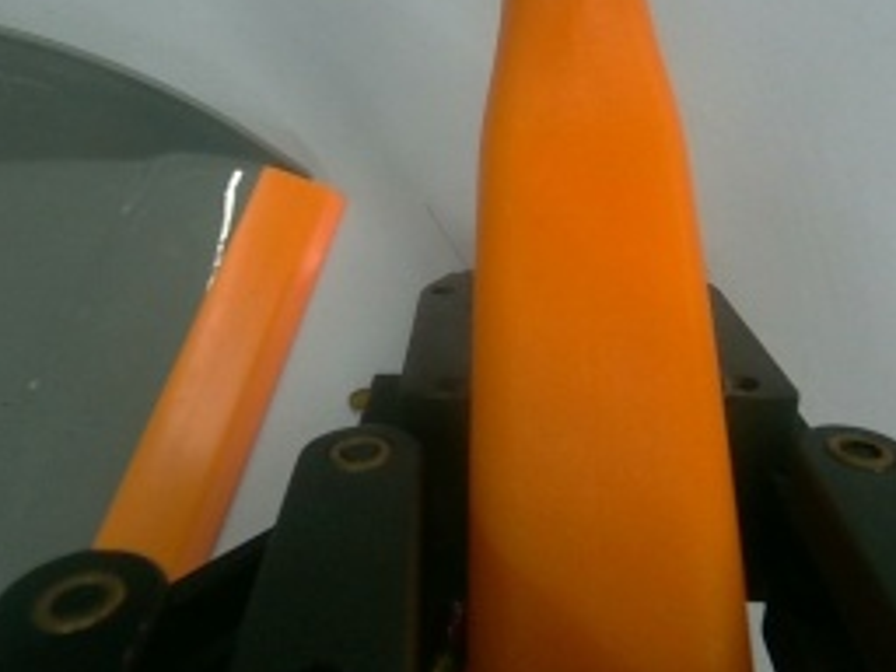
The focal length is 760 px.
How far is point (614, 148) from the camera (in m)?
0.081
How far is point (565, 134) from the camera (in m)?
0.082
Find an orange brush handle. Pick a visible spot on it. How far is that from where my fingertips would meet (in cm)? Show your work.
Where the fingertips would meet: at (555, 334), depth ~ 11.2 cm
Orange brush handle: at (607, 575), depth ~ 6.5 cm
Ahead = object depth - fingertip depth = 6.5 - 11.2 = -4.7 cm
Right of the fingertips ~ 0.1 cm
Down from the fingertips ~ 1.8 cm
Total distance = sqrt(ahead**2 + right**2 + down**2) = sqrt((-4.7)**2 + 0.1**2 + 1.8**2) = 5.0 cm
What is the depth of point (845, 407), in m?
0.134
